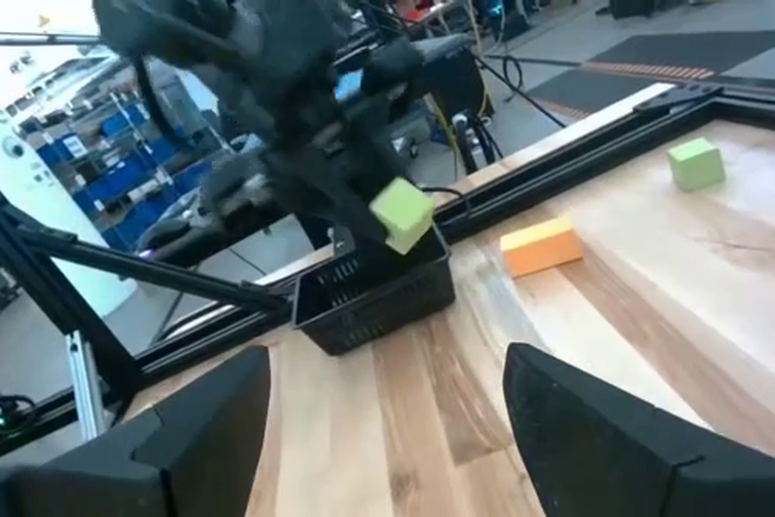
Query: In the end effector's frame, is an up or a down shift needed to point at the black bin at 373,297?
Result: down
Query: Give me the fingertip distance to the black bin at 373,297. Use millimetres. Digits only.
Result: 315
